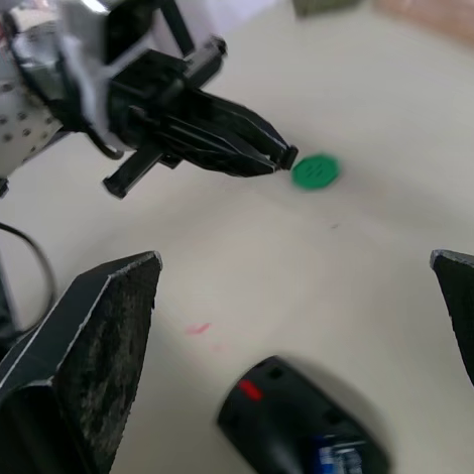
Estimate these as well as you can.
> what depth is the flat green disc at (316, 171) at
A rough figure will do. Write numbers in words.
thirty-eight centimetres
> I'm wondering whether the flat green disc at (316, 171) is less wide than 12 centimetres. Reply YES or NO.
YES
